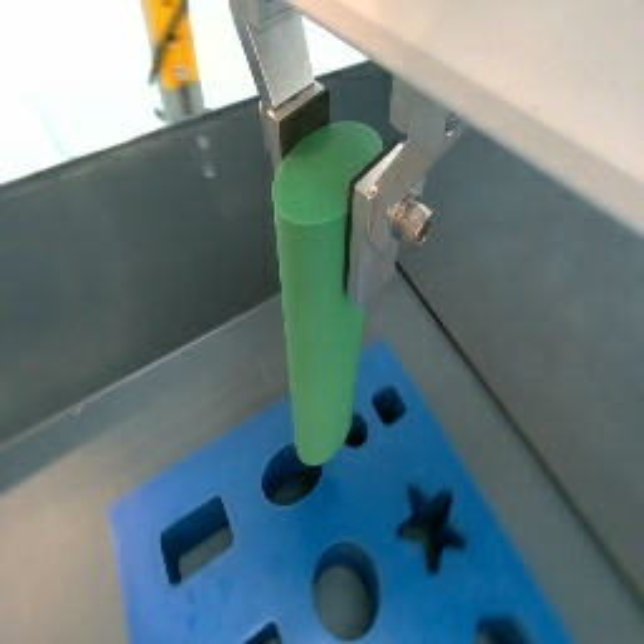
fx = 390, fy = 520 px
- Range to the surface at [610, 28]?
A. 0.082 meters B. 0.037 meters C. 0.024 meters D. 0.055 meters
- D. 0.055 meters
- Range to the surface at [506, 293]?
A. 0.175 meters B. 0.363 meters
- B. 0.363 meters
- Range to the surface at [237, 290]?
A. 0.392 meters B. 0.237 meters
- A. 0.392 meters
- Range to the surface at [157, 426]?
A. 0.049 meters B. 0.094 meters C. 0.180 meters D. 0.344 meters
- D. 0.344 meters
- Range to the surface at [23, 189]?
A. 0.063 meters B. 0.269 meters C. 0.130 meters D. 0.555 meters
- B. 0.269 meters
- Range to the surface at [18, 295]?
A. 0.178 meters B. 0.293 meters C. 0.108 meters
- B. 0.293 meters
